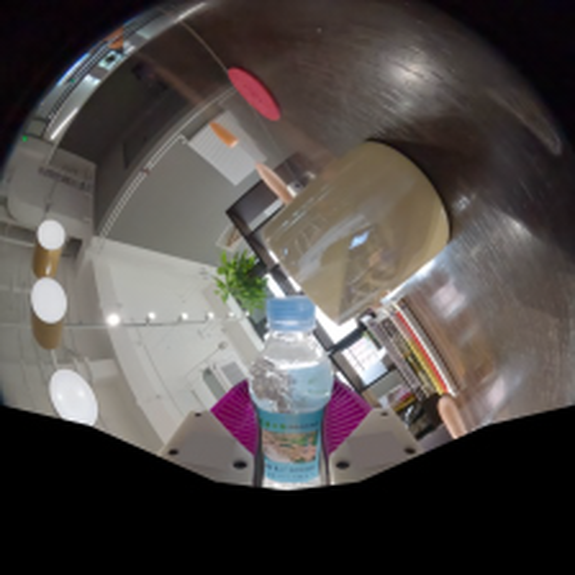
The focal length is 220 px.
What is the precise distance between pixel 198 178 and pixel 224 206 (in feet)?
3.548

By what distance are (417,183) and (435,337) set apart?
0.391 m

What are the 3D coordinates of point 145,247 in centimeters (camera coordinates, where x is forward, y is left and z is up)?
(362.9, 274.5, 74.9)

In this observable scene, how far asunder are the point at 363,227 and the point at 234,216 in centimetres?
200.4

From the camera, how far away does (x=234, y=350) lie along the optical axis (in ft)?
20.118

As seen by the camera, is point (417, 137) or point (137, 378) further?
point (137, 378)

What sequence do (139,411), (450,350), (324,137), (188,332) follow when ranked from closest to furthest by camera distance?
(324,137), (450,350), (139,411), (188,332)

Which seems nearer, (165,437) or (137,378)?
(165,437)

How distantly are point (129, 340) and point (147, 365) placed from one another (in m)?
0.536

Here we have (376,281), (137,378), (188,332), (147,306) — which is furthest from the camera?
(188,332)

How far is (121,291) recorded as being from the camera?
3.296m

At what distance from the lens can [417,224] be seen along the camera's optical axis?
13.2 centimetres

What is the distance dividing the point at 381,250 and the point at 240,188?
14.810 ft

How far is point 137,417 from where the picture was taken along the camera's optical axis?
2192 mm

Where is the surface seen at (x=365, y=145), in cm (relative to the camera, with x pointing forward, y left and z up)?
(14.9, -6.4, 11.6)

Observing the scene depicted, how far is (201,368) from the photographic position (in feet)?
14.081

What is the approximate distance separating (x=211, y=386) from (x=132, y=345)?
59.46 inches

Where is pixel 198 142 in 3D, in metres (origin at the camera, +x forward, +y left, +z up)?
(2.479, 1.251, 2.022)

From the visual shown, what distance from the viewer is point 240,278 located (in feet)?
6.286

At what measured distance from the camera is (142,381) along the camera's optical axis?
266.3 cm

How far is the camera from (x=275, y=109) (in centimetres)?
25.7

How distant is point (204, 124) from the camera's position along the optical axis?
2300 millimetres

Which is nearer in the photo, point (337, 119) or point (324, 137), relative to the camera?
point (337, 119)
